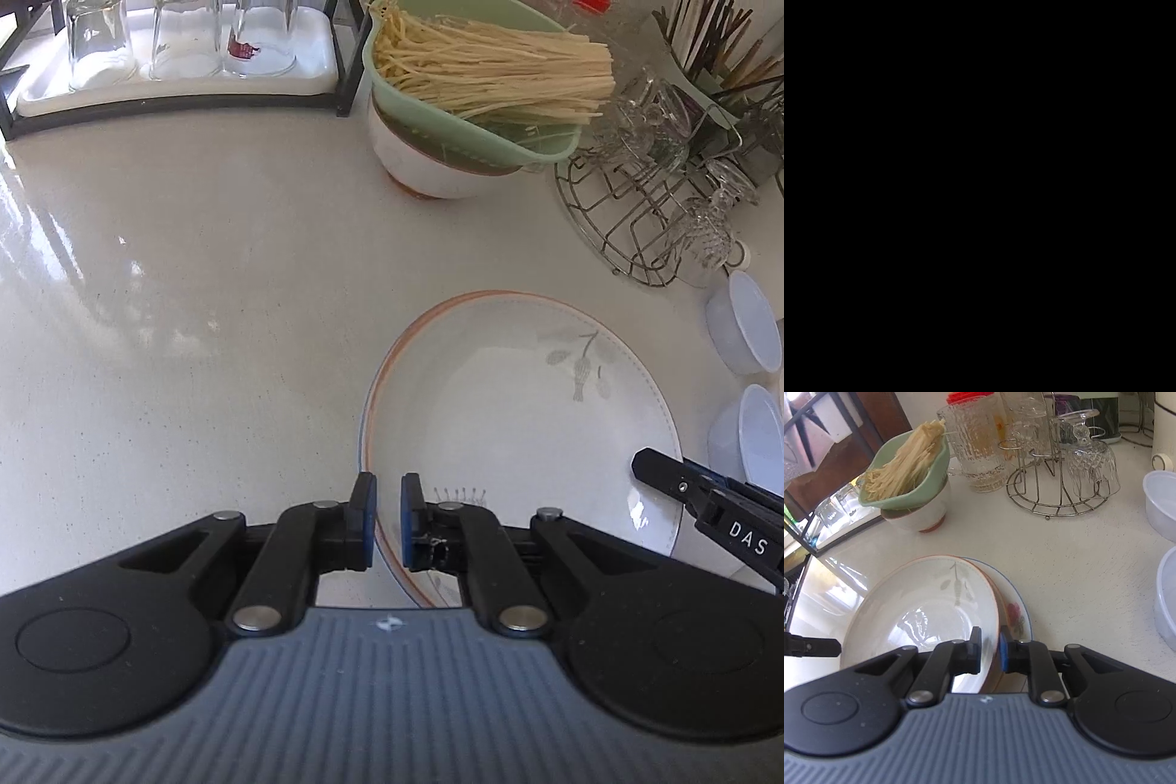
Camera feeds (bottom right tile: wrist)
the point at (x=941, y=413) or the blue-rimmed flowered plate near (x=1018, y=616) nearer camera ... the blue-rimmed flowered plate near (x=1018, y=616)
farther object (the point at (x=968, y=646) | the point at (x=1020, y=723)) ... the point at (x=968, y=646)
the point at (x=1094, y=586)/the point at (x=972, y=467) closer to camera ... the point at (x=1094, y=586)
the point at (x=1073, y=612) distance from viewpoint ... 214 millimeters
